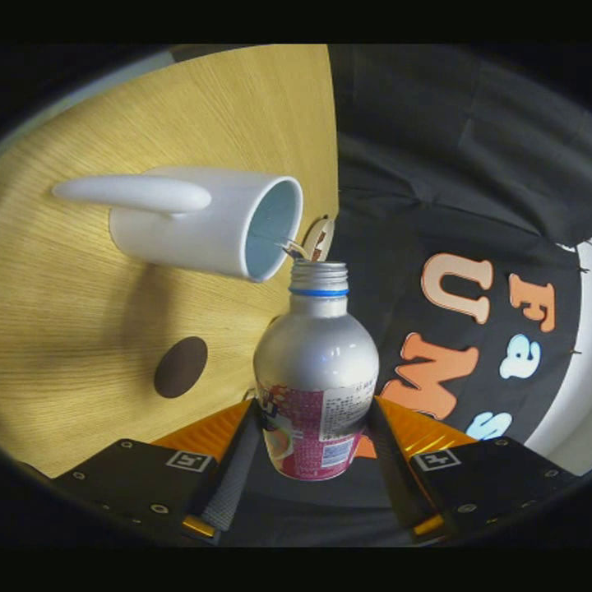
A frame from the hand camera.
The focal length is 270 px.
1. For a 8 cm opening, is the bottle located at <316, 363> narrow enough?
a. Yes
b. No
a.
